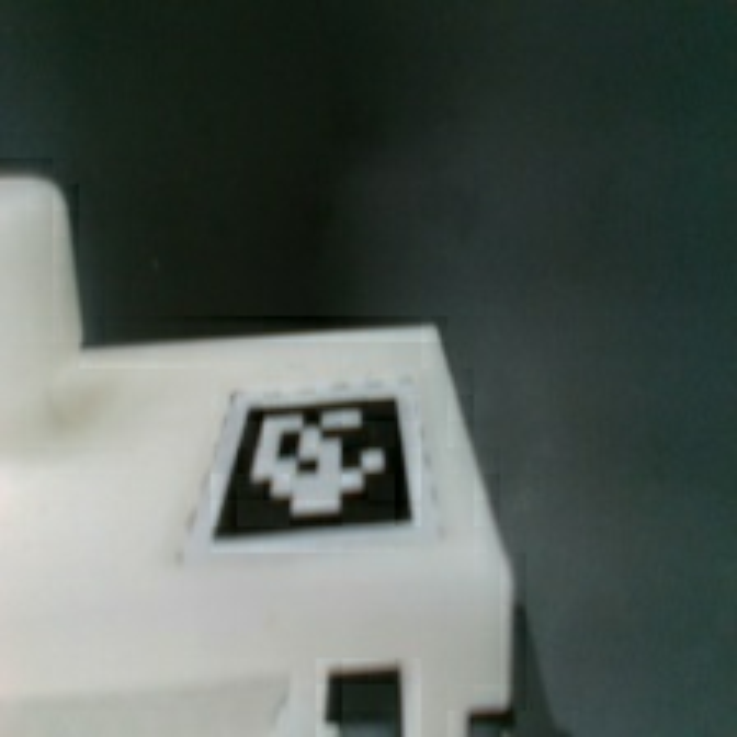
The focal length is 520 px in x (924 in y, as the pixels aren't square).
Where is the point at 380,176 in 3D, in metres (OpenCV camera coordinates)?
(0.001, -0.025, 0.123)

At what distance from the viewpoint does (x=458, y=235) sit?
12.7 cm

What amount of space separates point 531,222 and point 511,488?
0.139 feet

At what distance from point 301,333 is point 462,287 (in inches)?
1.62

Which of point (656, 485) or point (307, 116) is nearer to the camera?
point (307, 116)

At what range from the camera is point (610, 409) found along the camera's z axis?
0.458ft

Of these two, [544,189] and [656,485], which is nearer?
[544,189]

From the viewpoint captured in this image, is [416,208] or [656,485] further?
[656,485]

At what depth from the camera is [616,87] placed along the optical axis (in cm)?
12.1

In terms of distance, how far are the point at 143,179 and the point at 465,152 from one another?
7.5cm

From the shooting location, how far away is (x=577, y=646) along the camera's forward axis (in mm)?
157

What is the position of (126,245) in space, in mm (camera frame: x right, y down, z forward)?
(-59, -16, 124)

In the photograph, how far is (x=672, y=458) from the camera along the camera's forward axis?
144 mm

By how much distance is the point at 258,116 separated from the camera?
0.119 m

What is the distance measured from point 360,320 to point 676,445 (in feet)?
0.293

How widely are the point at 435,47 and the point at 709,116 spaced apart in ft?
0.217

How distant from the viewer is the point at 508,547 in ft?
0.486

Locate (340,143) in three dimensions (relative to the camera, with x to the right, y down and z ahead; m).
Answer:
(-0.008, -0.029, 0.121)

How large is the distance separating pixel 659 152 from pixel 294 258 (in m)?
0.089

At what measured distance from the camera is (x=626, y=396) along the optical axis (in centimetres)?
13.9

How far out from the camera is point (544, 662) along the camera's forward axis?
0.518 feet
